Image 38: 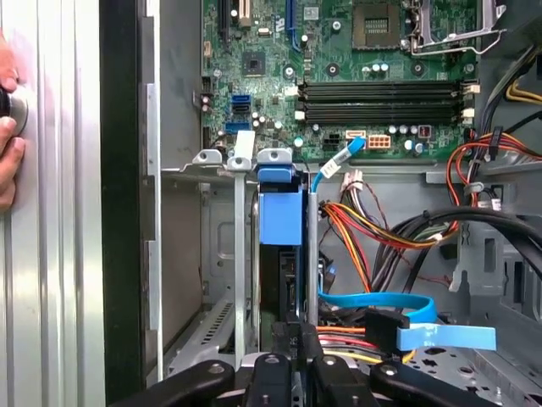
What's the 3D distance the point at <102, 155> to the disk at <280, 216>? 91 mm
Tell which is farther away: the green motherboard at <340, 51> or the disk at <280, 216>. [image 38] the green motherboard
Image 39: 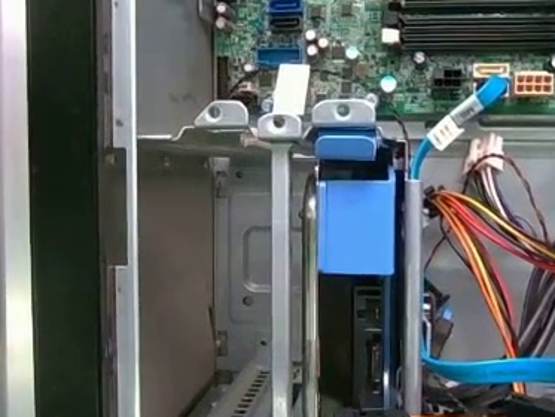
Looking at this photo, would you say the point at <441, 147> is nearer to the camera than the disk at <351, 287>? no
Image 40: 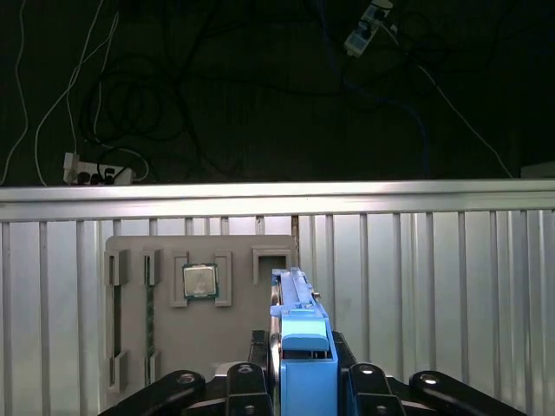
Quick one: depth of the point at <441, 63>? 1271 mm
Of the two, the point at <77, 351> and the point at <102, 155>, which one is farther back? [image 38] the point at <77, 351>
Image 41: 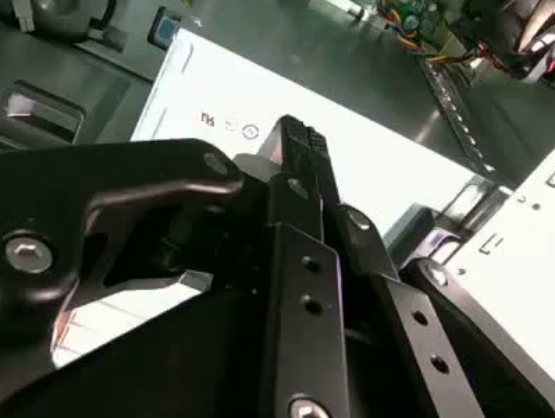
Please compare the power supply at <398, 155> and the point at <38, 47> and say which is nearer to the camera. the power supply at <398, 155>
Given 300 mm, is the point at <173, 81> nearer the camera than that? yes
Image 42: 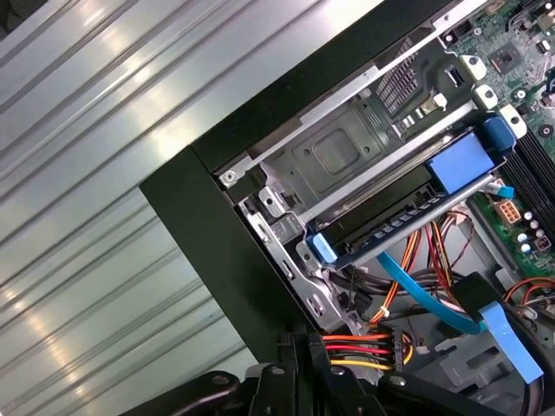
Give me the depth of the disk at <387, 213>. 185 mm
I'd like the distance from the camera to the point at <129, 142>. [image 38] 159 mm
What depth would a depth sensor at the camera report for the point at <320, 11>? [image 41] 298 mm
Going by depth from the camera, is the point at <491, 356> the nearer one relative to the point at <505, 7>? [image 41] yes
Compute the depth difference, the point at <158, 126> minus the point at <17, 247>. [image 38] -189 mm
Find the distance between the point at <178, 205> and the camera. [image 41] 102 mm
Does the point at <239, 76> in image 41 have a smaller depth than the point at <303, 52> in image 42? yes
